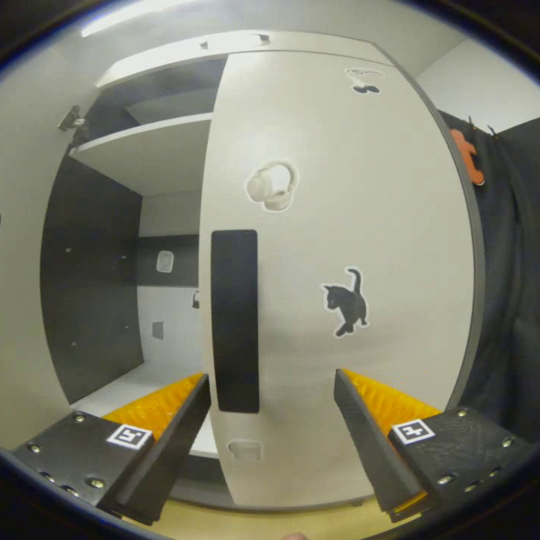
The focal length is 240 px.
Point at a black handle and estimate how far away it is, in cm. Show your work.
Position in the image: (235, 322)
Edges: (211, 321), (258, 321)
Apparent size = 258 - 211 = 47 px
Actual size: about 2.9 cm
Distance from the camera = focal length * actual size / apparent size = 240 * 2.9 / 47 = 14.8 cm
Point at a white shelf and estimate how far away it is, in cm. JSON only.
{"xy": [147, 149], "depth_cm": 27.8}
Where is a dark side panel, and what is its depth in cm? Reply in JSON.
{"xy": [88, 284], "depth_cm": 30.6}
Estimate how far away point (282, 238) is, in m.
0.177
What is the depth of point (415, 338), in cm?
17.3
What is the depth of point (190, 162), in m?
0.346
